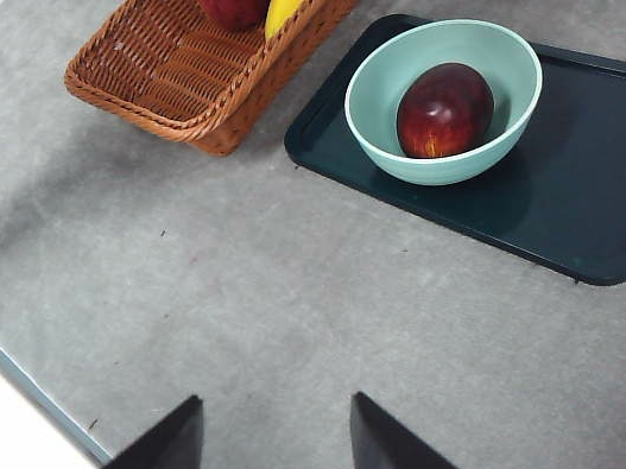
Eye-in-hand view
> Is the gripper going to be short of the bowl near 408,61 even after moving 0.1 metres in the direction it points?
Yes
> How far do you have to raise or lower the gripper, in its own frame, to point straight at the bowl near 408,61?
Move the gripper 0.081 metres up.
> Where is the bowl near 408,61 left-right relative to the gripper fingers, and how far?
0.095 metres right, approximately.
